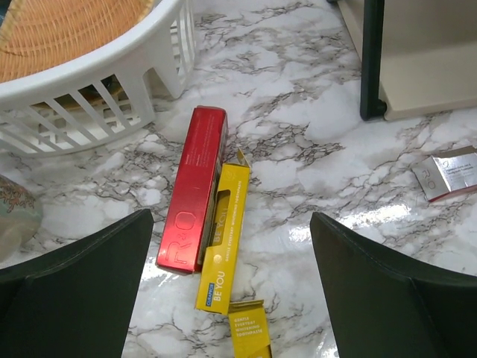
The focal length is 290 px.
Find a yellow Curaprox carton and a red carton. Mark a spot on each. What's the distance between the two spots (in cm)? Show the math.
Yellow Curaprox carton: at (214, 294), depth ≈ 29.3 cm
Red carton: at (189, 219), depth ≈ 30.7 cm
Difference in the image plane ≈ 7.8 cm
Depth difference = 30.7 - 29.3 = 1.4 cm
Distance = √(difference in the image plane² + depth difference²) = √(7.8² + 1.4²) = 7.9 cm
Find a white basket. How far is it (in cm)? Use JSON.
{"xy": [159, 45], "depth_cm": 28.5}
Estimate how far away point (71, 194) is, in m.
0.36
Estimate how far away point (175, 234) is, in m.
0.30
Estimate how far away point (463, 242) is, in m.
0.35
